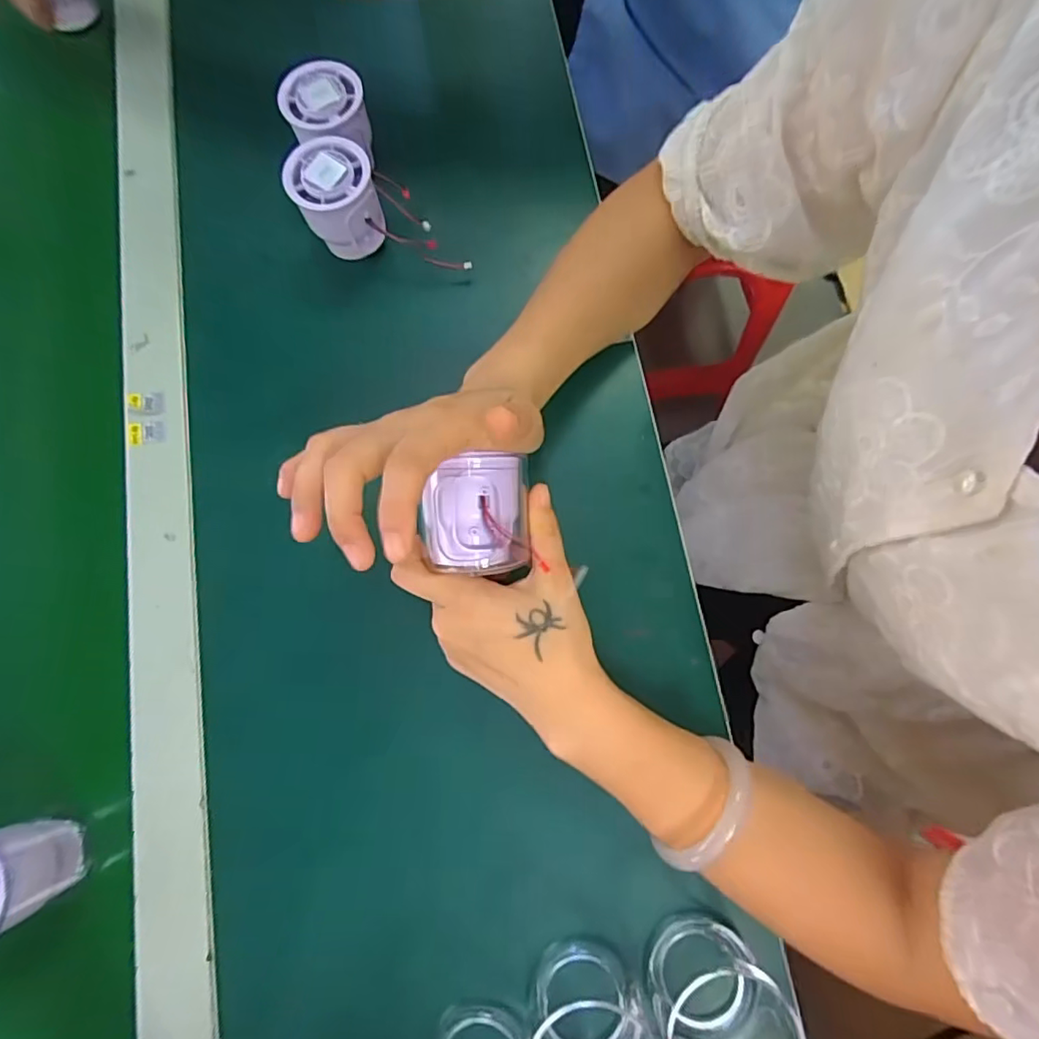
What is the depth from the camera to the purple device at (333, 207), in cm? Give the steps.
Opposite edges: (315, 139), (355, 261)
Physical size across the line of sight: about 8.4 cm
Apparent size = sqrt((355 - 315)^2 + (261 - 139)^2) = 128 px
Focal length: about 580 px
Depth = focal length * physical size / apparent size = 580 * 8.4 / 128 = 38.1 cm
